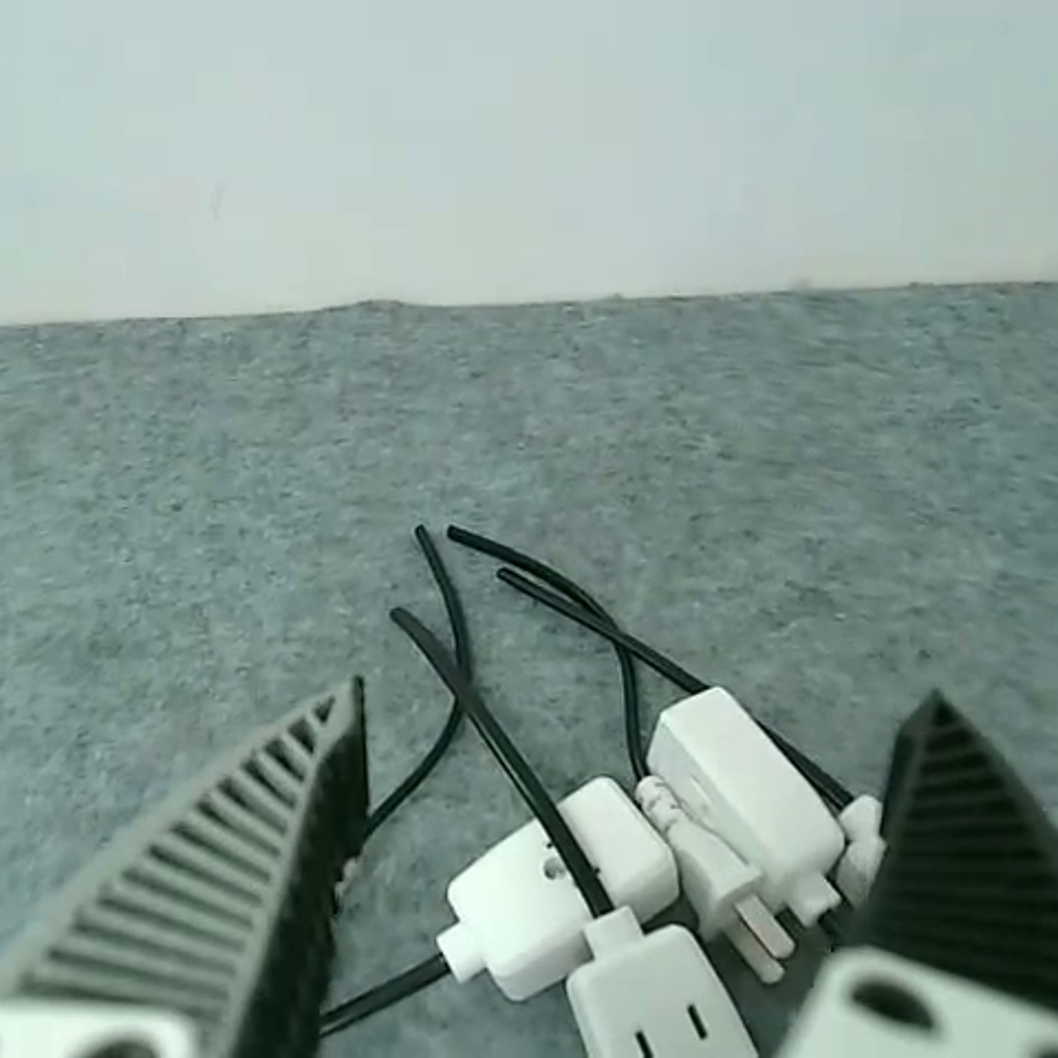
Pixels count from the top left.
As far as I can tell, the white plug is 21 cm from the camera.
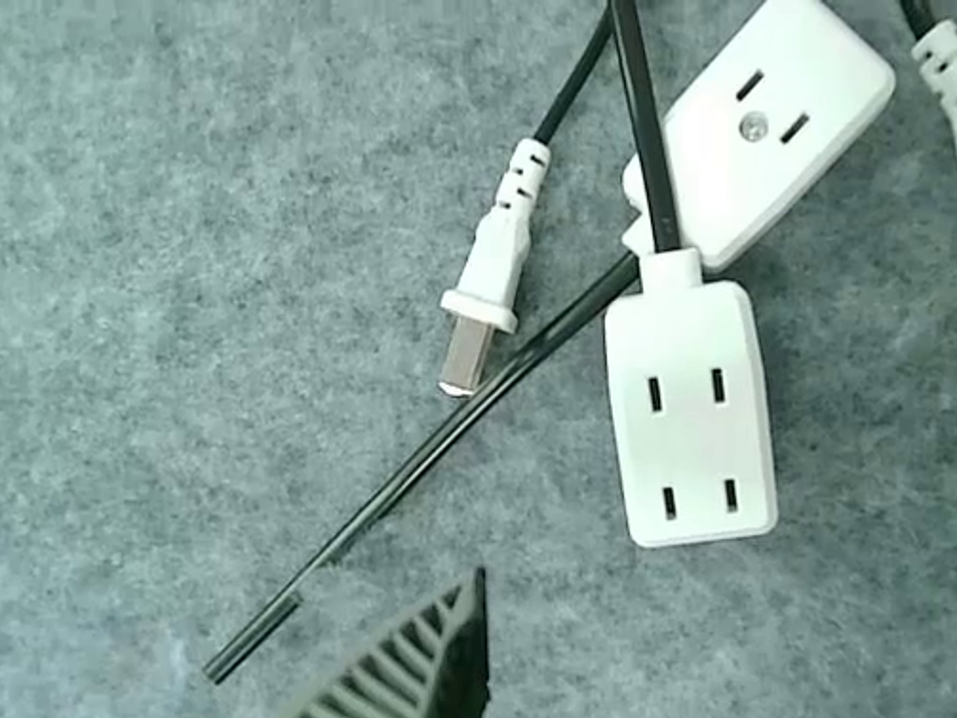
As far as I can tell, the single socket at (765,124) is 17 cm from the camera.
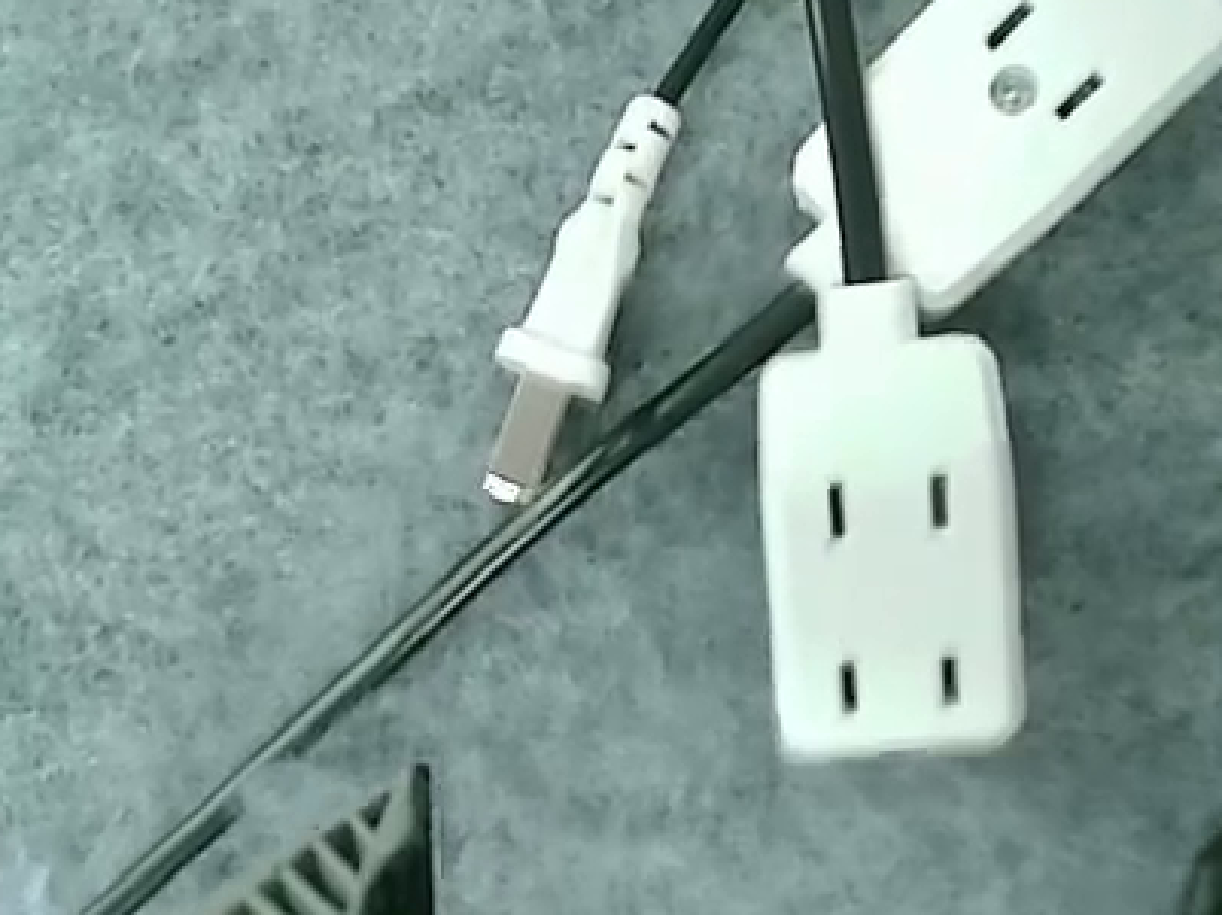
As far as I can tell, the white two-way socket block is 16 cm from the camera.
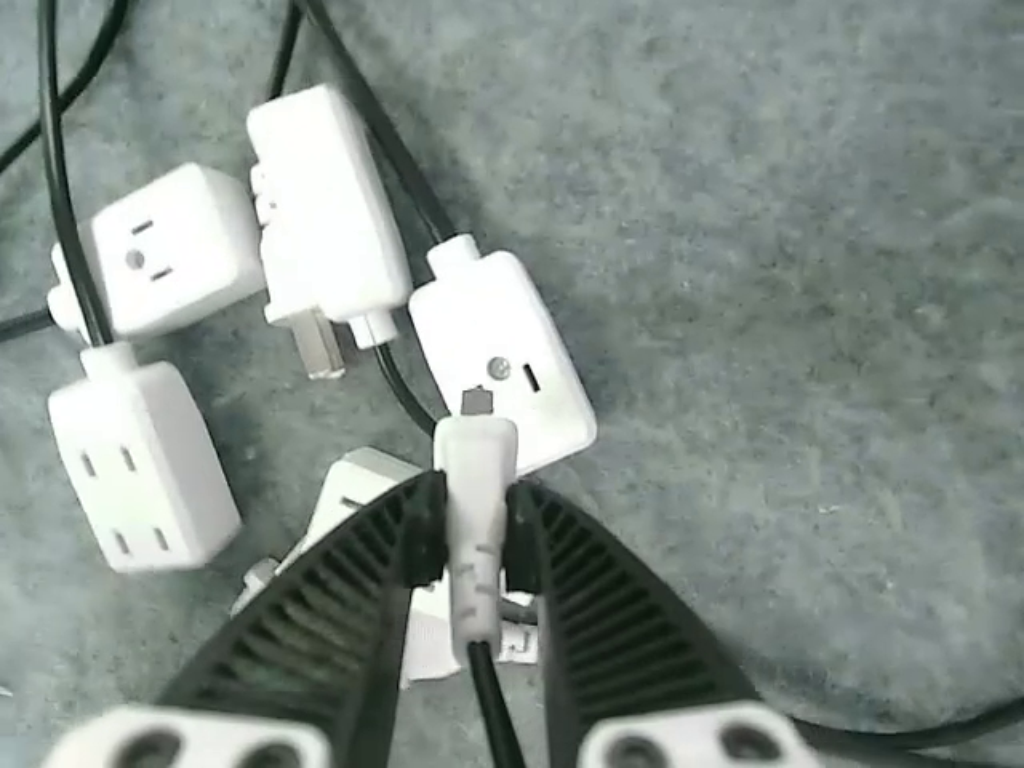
As far as I can tell, the white outlet block is 17 cm from the camera.
